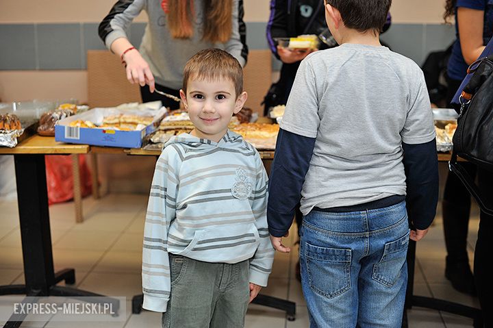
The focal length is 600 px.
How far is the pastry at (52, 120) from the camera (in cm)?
233.2
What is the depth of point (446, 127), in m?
2.391
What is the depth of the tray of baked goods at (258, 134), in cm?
227.1
